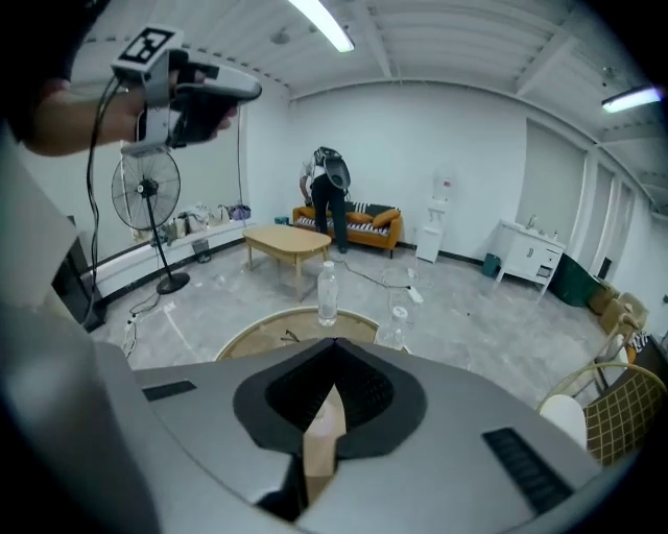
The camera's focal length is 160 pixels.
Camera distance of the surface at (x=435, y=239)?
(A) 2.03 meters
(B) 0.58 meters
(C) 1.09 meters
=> A
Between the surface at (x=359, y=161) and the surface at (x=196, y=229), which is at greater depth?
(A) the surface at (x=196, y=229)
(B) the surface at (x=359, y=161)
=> B
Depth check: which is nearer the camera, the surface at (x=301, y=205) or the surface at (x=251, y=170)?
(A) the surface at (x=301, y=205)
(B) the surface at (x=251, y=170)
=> B
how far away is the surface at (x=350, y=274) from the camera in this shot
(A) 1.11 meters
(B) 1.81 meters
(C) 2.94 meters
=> B
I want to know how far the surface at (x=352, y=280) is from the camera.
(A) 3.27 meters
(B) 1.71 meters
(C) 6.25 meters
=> B
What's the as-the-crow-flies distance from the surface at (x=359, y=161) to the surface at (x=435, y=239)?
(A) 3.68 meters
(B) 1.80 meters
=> B
